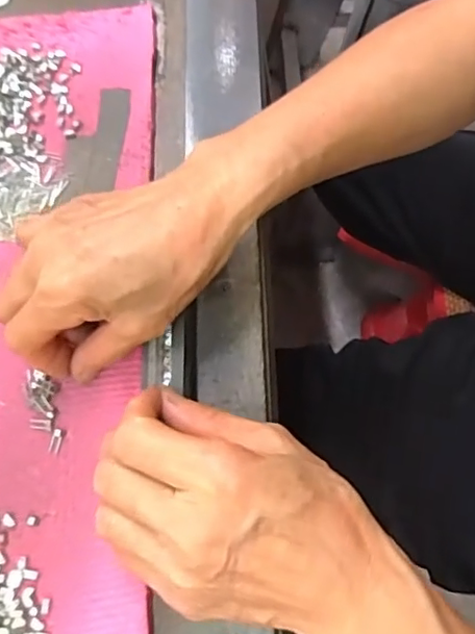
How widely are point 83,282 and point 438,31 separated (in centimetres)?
21.5

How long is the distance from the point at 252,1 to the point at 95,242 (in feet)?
0.751

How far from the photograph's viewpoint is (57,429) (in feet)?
1.089

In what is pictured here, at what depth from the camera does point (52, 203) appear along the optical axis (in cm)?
36.2

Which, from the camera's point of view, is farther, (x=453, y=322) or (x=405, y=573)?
(x=453, y=322)

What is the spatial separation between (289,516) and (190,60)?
0.947 feet

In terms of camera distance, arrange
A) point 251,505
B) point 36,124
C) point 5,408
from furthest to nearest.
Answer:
1. point 36,124
2. point 5,408
3. point 251,505

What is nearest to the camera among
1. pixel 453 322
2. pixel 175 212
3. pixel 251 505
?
pixel 251 505

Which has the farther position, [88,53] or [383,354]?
[383,354]

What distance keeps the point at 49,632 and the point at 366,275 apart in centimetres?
82.3

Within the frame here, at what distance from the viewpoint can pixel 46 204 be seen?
363 millimetres

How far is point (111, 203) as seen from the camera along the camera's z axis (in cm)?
27.9

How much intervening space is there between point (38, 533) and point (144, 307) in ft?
0.421

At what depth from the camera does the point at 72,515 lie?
323 mm

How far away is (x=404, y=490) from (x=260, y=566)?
0.844 feet

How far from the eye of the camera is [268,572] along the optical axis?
0.815ft

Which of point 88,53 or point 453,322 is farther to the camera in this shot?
point 453,322

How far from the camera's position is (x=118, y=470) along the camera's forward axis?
263mm

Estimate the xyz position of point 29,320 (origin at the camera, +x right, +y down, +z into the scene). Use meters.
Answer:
(-0.089, -0.001, 0.273)

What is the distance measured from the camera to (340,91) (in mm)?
282

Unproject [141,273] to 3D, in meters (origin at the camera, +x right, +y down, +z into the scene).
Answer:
(-0.041, -0.021, 0.264)

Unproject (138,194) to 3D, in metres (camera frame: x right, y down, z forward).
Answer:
(-0.046, -0.059, 0.280)

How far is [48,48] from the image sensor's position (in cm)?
38.5
